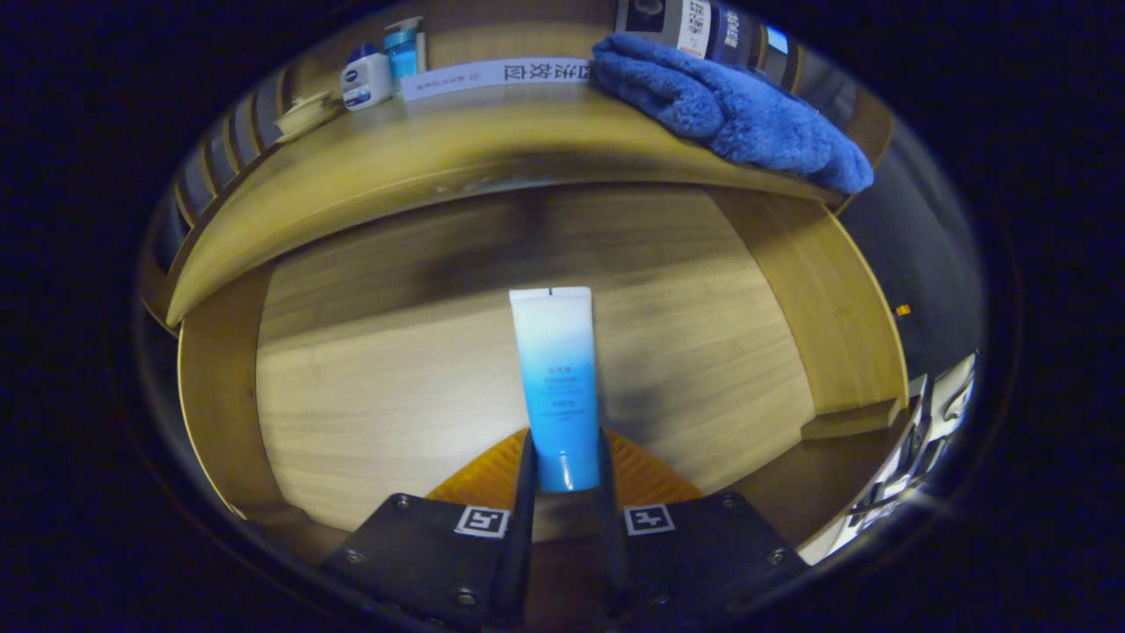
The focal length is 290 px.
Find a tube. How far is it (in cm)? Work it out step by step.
Pixel: (556, 425)
Edge pixels: (525, 391), (595, 387)
Span in pixels = √((595 - 525)² + (391 - 387)²) = 70 px
True span ≈ 3.3 cm
Depth = focal length · true span / span in pixels = 290 · 3.3 / 70 = 13.7 cm
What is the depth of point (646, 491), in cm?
8.1
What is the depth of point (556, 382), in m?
0.13
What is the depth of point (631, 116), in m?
0.10
